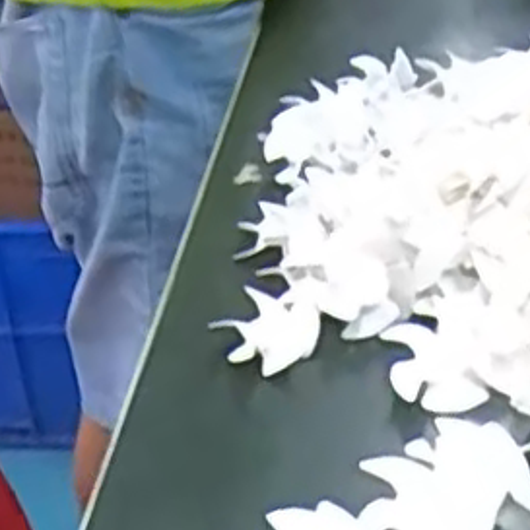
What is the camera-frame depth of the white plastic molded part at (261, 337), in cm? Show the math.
Edges: (210, 324), (321, 324)
Actual size across the line of sight ≈ 4.5 cm
Apparent size = 321 − 210 = 111 px
Focal length ≈ 1170 px
Distance from the camera = focal length × actual size / apparent size = 1170 × 4.5 / 111 = 47.4 cm
